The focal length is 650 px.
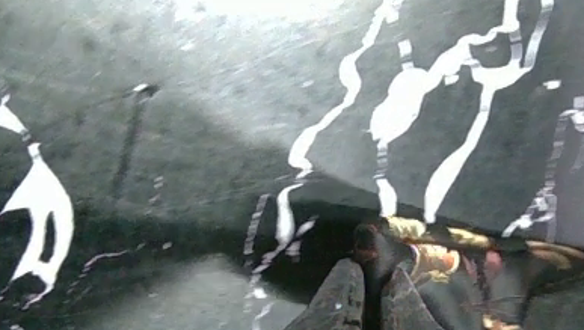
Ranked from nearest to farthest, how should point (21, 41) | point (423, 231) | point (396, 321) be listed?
point (396, 321), point (21, 41), point (423, 231)

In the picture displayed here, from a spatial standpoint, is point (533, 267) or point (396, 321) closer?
point (396, 321)

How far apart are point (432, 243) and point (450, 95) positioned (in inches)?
1.61

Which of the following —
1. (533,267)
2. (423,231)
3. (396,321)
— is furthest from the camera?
(533,267)

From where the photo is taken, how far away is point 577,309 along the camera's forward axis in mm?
191

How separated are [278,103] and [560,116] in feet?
0.323

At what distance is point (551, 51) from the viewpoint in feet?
0.621

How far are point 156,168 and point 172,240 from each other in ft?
0.058

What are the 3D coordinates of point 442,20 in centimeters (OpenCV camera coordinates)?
(3.9, -3.7, 16.7)

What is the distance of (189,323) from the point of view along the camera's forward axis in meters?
0.159

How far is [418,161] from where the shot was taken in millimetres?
177

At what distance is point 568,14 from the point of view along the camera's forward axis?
188mm

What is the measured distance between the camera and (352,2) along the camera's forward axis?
15.4 centimetres

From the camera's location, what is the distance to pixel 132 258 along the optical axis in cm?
14.8

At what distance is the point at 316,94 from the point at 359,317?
63 millimetres

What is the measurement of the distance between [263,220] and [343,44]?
0.046m

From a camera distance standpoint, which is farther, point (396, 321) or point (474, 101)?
point (474, 101)

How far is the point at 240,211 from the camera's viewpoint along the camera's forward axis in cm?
15.7

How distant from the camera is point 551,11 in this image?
0.605 ft

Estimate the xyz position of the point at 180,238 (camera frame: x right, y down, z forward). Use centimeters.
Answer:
(-2.5, 1.7, 15.2)

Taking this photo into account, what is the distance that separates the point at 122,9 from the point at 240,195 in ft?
0.158

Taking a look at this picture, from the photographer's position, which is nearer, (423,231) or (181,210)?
(181,210)

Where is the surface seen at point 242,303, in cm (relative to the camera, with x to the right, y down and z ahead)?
(-1.2, 3.5, 16.4)
